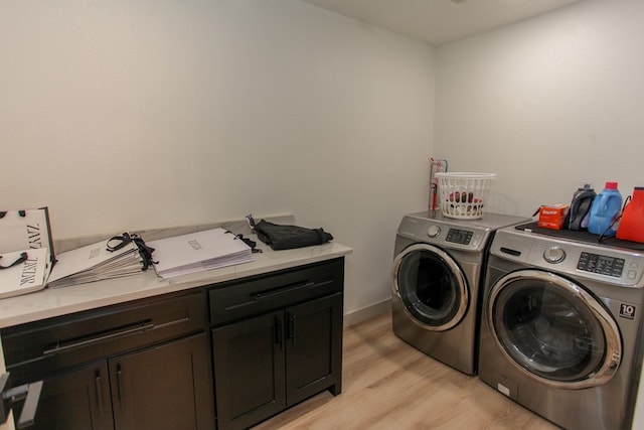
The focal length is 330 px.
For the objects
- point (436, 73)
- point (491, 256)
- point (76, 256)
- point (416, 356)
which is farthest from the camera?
point (436, 73)

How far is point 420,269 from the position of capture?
223cm

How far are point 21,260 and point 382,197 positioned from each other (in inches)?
85.1

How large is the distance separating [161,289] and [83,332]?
10.6 inches

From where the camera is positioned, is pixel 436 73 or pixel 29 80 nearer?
pixel 29 80

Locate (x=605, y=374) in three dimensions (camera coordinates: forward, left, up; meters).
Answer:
(1.42, -1.22, -0.68)

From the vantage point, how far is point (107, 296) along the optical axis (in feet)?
3.75

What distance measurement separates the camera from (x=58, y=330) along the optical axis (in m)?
1.09

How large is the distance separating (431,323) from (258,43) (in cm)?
199

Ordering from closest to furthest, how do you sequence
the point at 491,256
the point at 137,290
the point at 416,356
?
the point at 137,290
the point at 491,256
the point at 416,356

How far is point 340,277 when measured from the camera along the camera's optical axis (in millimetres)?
1717

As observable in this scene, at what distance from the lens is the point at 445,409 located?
1.77m

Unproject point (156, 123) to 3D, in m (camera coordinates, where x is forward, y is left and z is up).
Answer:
(1.67, 0.83, 0.46)

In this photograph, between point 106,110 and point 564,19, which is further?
point 564,19

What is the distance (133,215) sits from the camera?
5.47ft

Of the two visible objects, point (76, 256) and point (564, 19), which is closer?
point (76, 256)

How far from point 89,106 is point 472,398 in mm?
2453

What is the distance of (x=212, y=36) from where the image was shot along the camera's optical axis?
1764 mm

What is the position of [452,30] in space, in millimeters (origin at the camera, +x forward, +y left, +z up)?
(2445, -959, 1356)

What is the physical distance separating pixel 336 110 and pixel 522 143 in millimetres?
1328

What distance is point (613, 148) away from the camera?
1926 millimetres

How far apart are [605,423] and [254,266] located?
1.71 metres

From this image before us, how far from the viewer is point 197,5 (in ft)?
5.58
